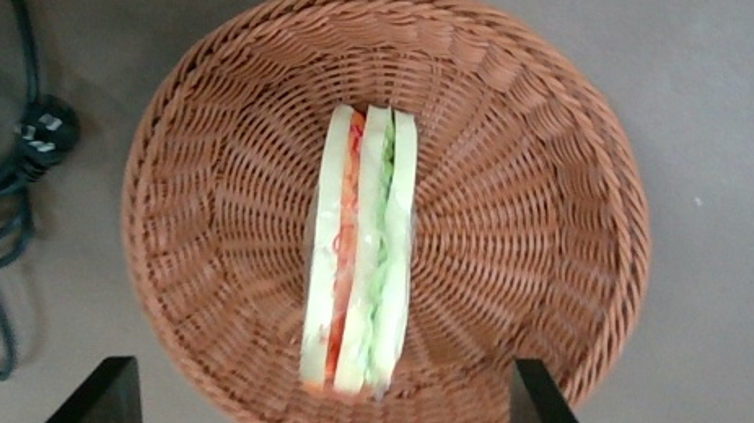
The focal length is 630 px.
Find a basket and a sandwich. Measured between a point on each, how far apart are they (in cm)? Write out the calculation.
Basket: at (520, 205), depth ≈ 38.0 cm
Sandwich: at (360, 251), depth ≈ 32.2 cm
Difference across the image ≈ 9.6 cm
Depth difference = 38.0 - 32.2 = 5.8 cm
Straight-line distance = sqrt(difference across the image^2 + depth difference^2) = sqrt(9.6^2 + 5.8^2) = 11.2 cm
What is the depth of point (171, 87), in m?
0.344
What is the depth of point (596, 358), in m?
0.355
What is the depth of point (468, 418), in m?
0.397
